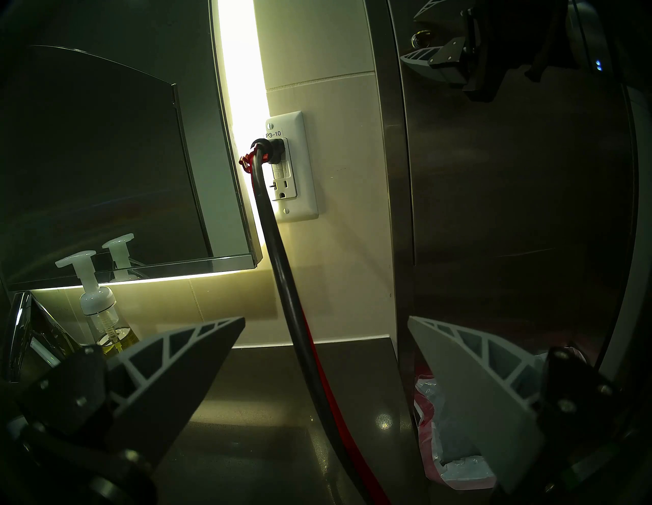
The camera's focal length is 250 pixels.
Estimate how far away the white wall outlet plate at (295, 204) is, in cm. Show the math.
Actual size ≈ 12.1 cm
Opposite edges: (278, 115), (295, 221)
Size in pixels = sqrt((295 - 278)^2 + (221 - 115)^2) = 107 px
Depth = focal length * actual size / size in pixels = 250 * 12.1 / 107 = 28.3 cm
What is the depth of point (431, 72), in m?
0.202
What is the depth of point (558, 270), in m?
0.307
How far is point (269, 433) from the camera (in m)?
0.232
